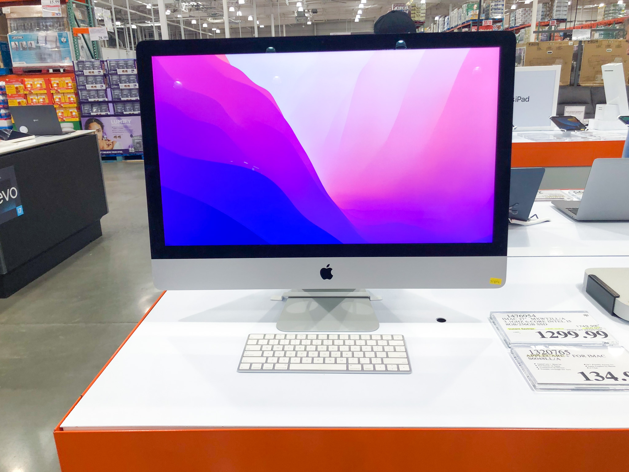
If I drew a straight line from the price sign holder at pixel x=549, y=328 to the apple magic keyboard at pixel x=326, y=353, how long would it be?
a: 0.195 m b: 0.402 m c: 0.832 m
b
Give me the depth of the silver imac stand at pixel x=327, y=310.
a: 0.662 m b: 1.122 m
b
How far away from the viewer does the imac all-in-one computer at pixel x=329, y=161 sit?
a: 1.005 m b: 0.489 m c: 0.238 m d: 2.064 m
a
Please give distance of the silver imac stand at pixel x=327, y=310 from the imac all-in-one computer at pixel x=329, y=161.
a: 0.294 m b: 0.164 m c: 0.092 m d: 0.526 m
a
